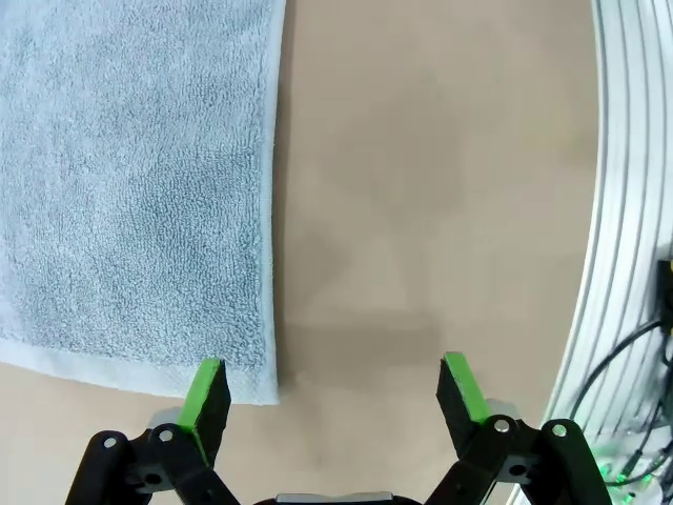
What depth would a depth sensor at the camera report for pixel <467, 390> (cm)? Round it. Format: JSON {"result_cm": 11}
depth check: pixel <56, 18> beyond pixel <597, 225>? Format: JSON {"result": false}
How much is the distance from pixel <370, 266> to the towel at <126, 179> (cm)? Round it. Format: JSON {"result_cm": 12}
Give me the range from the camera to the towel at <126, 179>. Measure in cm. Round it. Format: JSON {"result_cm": 15}
